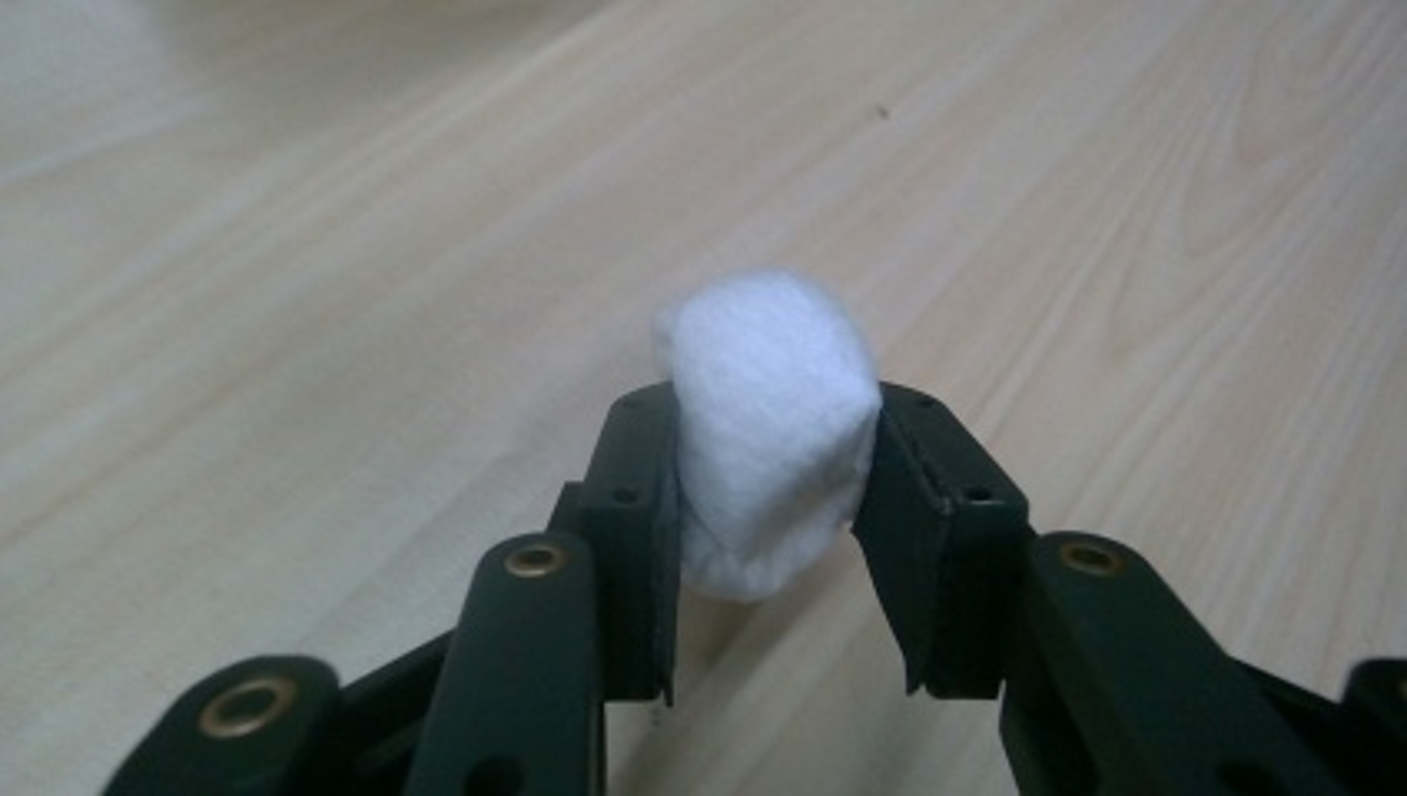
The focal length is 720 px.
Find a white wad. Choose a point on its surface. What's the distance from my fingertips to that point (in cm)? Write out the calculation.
Where the fingertips would meet: at (765, 446), depth ≈ 11.4 cm
White wad: at (771, 426), depth ≈ 9.2 cm
Forward = object depth - fingertip depth = 9.2 - 11.4 = -2.2 cm
Right of the fingertips ≈ -0.1 cm
Down from the fingertips ≈ -0.4 cm
Straight-line distance = √(forward² + right² + down²) = √((-2.2)² + (-0.1)² + (-0.4)²) = 2.2 cm
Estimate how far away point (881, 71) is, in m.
0.193
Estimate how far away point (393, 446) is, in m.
0.129
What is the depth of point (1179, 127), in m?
0.194
